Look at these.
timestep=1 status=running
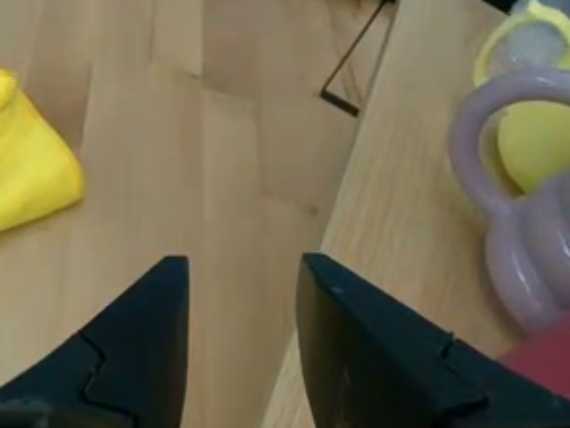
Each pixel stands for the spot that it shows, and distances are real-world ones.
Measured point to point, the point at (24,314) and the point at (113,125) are 6.6 in apart.
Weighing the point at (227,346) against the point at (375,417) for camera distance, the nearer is the point at (375,417).
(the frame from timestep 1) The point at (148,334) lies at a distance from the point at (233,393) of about 13.5 in.
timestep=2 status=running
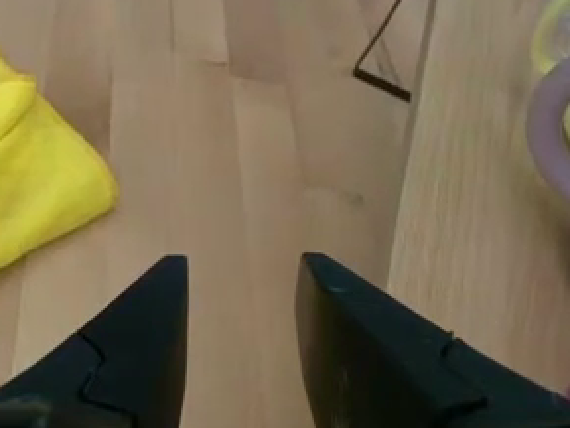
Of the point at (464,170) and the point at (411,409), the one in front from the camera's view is the point at (411,409).
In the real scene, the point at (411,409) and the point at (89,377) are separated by 1.3 in, point to point.
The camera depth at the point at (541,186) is 13.1 in.
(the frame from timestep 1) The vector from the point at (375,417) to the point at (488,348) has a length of 9.7 in.
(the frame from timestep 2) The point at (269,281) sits 16.5 in from the camera.
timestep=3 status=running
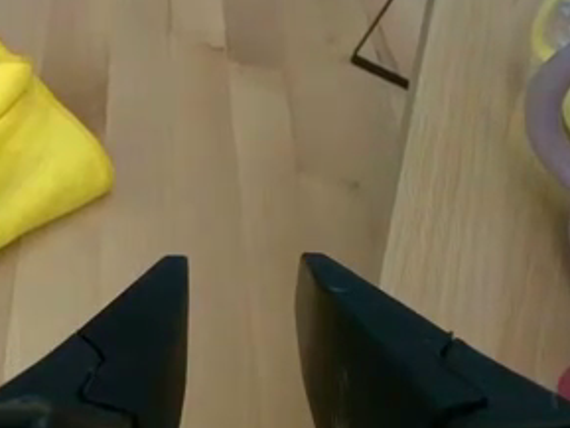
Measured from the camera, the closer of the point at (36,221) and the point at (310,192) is the point at (36,221).
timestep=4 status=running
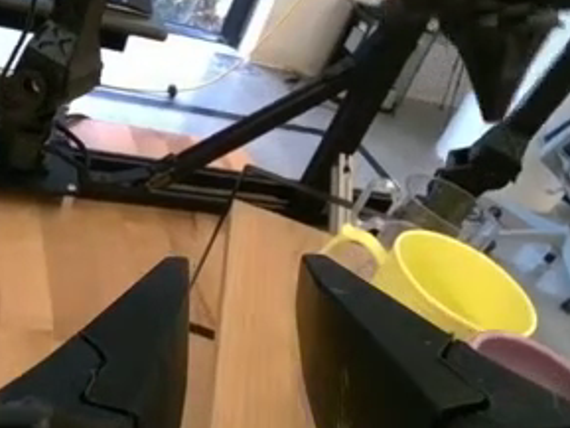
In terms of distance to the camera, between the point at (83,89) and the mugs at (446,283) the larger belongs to the point at (83,89).
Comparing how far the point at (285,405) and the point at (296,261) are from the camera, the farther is the point at (296,261).
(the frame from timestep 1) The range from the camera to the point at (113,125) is 18.5 in.
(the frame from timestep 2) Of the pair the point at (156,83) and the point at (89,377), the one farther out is the point at (156,83).
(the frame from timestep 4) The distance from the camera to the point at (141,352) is 2.7 in.
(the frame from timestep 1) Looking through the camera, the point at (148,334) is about 2.9 in away.
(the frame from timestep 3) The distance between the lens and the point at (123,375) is 2.5 in.
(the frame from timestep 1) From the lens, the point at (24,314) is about 14.4 in away.
